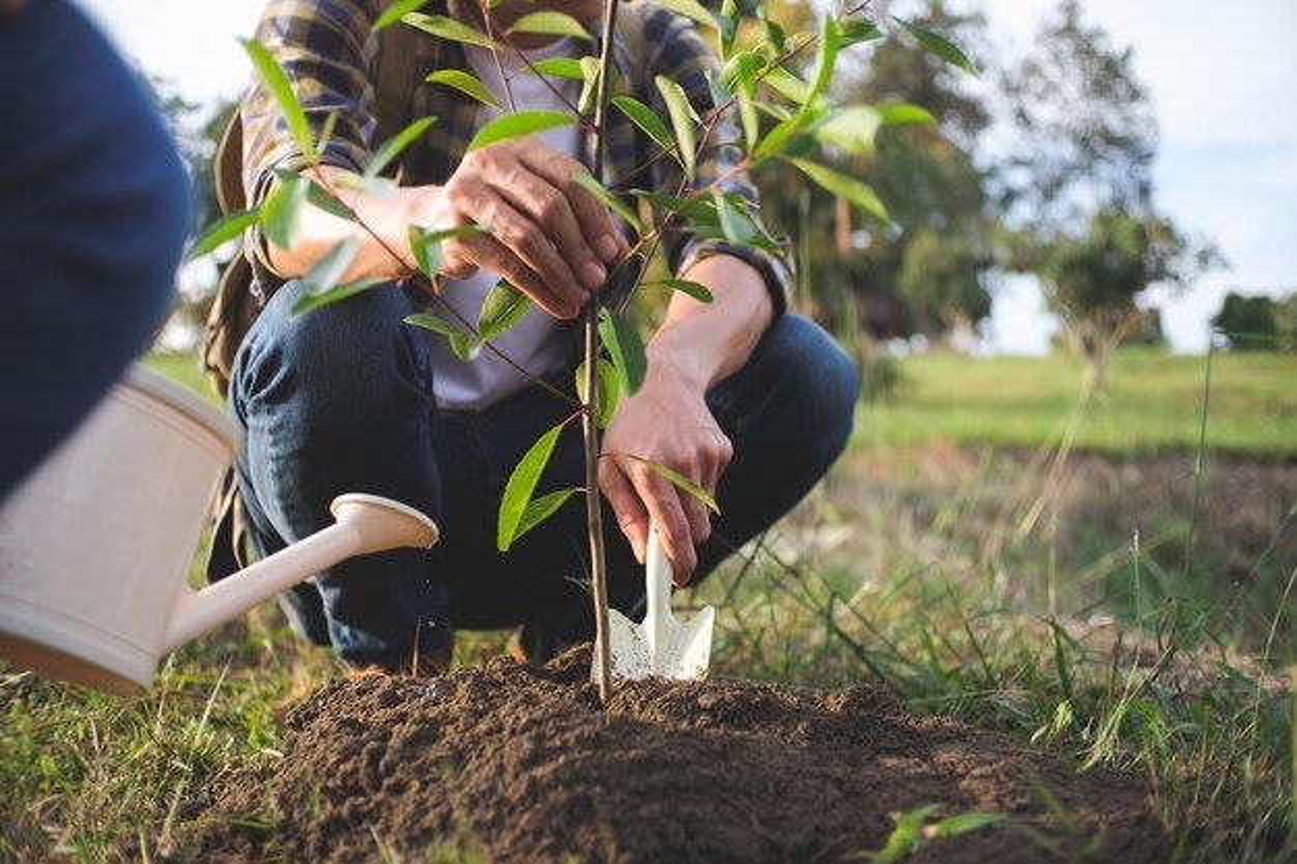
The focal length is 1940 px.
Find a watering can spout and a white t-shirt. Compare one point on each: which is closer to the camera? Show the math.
Watering can spout: at (301, 562), depth: about 118.6 cm
White t-shirt: at (473, 291), depth: about 156.8 cm
Compare the depths: 118.6 < 156.8
Closer to the camera: watering can spout
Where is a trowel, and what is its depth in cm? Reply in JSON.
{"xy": [659, 630], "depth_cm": 134.0}
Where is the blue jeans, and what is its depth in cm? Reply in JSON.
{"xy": [467, 463], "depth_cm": 156.0}
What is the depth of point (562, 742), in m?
1.122
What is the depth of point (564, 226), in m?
1.158
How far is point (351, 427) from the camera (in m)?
1.387
